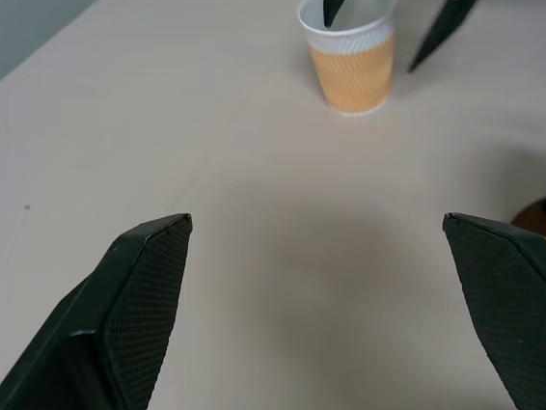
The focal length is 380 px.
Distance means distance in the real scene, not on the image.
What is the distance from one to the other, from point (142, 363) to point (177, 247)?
0.03 m

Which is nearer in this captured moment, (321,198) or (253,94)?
(321,198)

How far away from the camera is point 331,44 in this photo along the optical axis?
26.6 cm

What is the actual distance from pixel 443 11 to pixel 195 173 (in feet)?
0.75

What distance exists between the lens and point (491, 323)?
81mm

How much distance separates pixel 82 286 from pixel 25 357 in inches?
0.59

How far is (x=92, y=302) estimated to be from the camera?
0.204 feet

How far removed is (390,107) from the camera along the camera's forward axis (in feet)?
1.06

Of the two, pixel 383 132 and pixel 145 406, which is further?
pixel 383 132

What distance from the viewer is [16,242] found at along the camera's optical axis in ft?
1.19

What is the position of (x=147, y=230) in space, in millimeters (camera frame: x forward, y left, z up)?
(83, 27, -5)

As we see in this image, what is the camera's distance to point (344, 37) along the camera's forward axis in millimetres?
258

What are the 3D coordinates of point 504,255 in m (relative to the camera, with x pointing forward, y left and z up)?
(0.076, -0.047, -0.010)

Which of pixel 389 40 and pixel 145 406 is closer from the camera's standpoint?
pixel 145 406

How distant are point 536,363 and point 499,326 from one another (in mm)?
11

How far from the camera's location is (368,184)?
287 mm

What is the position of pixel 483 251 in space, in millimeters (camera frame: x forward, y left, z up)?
(85, -47, -10)

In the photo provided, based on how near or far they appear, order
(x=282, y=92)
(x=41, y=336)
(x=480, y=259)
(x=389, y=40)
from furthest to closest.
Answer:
(x=282, y=92) → (x=389, y=40) → (x=480, y=259) → (x=41, y=336)

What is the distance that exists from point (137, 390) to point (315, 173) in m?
0.25

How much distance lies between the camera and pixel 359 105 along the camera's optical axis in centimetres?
31.8

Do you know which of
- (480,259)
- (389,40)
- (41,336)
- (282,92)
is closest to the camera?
(41,336)

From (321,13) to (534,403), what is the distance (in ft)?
0.96

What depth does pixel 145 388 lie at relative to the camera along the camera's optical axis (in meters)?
0.07
